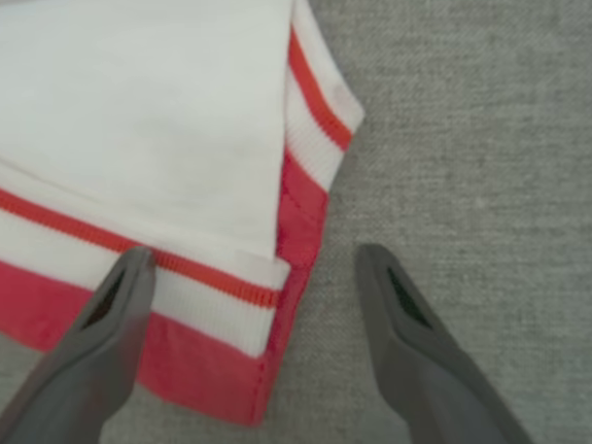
How much distance separates the camera from pixel (450, 275) in millimetres? Roughly is fine. Digits only.

103

Pixel (135, 90) — depth in millimetres? Roughly is fine. Digits only.

100

Camera distance of pixel (34, 288) in millimetres? Roughly is fine. Digits only.

100

Depth to pixel (256, 385), please. Report lengths in millimetres. Roughly is fine. Digits only.

100

Between pixel (450, 275) and pixel (135, 90), what's the distance in millimetres? Roughly is fine. Digits only.

72

